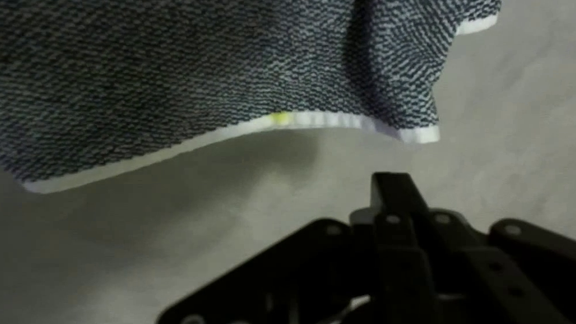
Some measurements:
the towel at column 207, row 47 to the spot at column 310, row 218 straight line (mm): 184
closer one (the towel at column 207, row 47, the spot at column 428, row 148): towel at column 207, row 47
depth of the spot at column 44, row 145 (mm): 210
measured depth of the spot at column 98, row 5 (mm): 180
the spot at column 428, row 148 to the spot at column 531, row 221 dist (mm): 195
